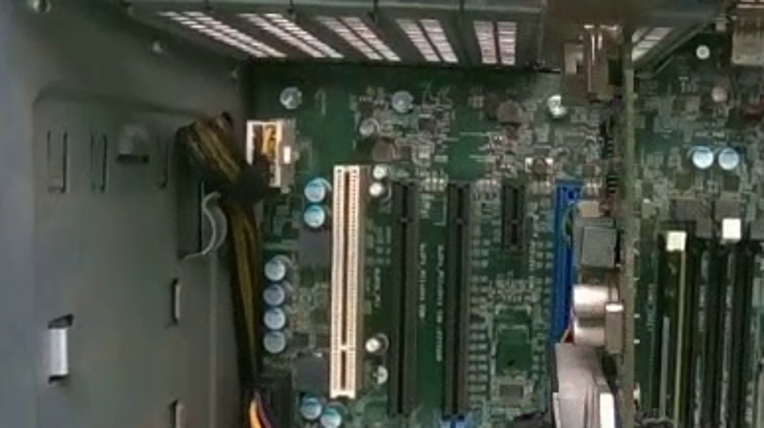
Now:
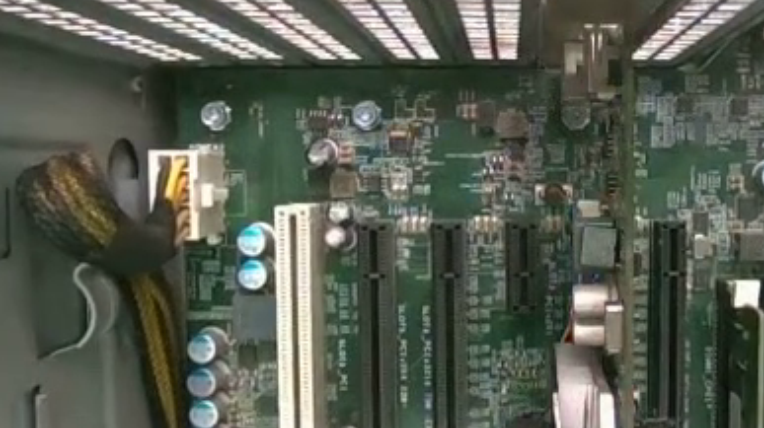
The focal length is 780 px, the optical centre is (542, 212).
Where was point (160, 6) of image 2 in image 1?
[283, 24]
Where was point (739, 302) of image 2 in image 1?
[670, 248]
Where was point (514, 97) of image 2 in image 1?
[512, 92]
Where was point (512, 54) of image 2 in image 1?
[511, 61]
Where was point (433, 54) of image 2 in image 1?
[454, 59]
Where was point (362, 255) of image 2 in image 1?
[395, 204]
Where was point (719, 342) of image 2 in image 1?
[658, 280]
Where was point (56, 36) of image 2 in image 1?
[200, 39]
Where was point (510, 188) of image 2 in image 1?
[506, 159]
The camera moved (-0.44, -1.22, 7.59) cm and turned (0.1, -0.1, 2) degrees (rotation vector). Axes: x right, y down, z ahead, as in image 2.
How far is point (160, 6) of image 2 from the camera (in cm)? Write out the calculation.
Same point in image 1: (283, 24)
Lens distortion: small
Corrected for the turn = (283, 24) rotated by (-0.1, 0.1, -2) degrees = (278, 35)
Shift in x = 278 - 160 = 118 px
Pixels from centre = 278 - 542 = -264 px
Depth = (focal length * move right - pixels from centre * move ahead) / shift = (780 * (-0.44) - (-264) * 7.59) / 118 = (-343.2 - (-2003.76)) / 118 = 1660.56 / 118 = 14.1 cm
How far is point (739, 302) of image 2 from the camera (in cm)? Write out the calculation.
Same point in image 1: (670, 248)
Lens distortion: small
Corrected for the turn = (670, 248) rotated by (-0.1, 0.1, -2) degrees = (673, 245)
Shift in x = 673 - 739 = -66 px
Pixels from centre = 673 - 542 = 131 px
Depth = (focal length * move right - pixels from centre * move ahead) / shift = (780 * (-0.44) - 131 * 7.59) / (-66) = (-343.2 - 994.29) / (-66) = -1337.49 / (-66) = 20.3 cm
